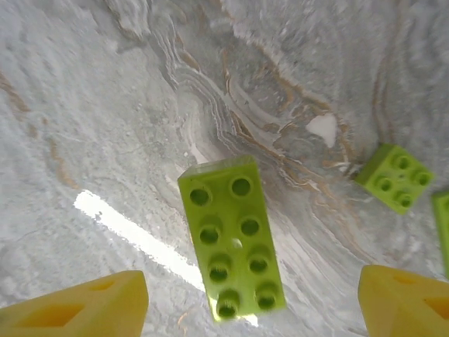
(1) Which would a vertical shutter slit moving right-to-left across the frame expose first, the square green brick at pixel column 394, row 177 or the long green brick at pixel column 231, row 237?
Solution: the square green brick
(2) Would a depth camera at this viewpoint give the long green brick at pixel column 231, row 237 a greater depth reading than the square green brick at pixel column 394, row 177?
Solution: no
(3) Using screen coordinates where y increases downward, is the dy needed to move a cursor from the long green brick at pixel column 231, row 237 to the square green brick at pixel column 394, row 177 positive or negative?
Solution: negative
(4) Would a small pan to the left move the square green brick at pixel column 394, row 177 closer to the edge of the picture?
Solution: yes
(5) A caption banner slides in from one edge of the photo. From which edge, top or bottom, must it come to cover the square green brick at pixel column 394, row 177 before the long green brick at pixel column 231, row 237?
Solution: top
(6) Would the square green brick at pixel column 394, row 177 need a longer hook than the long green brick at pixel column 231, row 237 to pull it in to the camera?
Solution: yes
